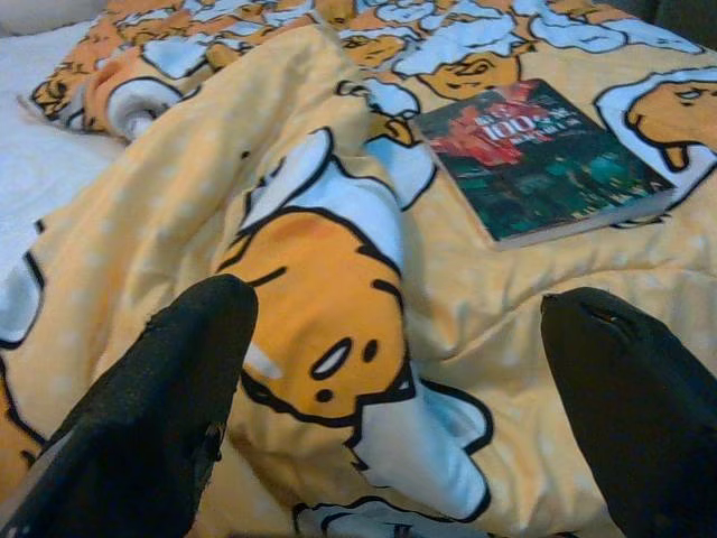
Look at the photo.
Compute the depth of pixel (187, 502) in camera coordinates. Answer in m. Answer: About 0.070 metres.
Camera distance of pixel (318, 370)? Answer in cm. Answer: About 25.2 centimetres.
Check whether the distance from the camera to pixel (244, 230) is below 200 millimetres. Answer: No.
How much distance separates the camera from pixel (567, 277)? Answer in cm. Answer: About 29.8 centimetres.
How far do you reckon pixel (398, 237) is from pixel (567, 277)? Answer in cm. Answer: About 11.6 centimetres.
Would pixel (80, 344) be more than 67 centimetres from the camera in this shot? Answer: No.
